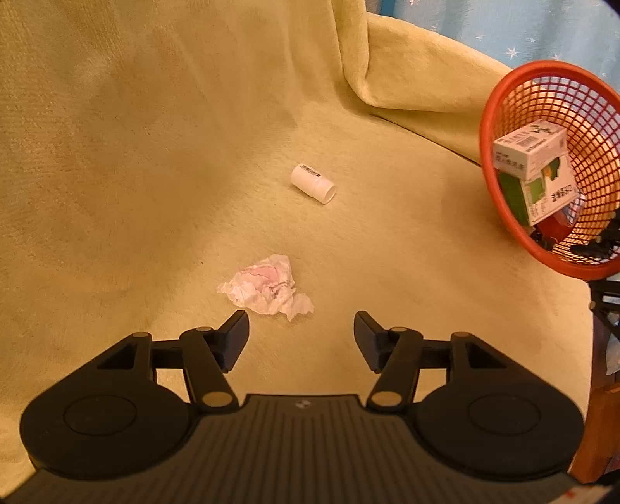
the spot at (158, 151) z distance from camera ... 18.6 centimeters
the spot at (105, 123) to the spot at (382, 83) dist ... 37.9 centimeters
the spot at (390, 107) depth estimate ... 39.4 centimeters
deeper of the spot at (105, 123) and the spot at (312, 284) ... the spot at (312, 284)
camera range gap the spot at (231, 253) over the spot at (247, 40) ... 7.4 centimeters
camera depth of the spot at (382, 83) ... 37.3 centimeters
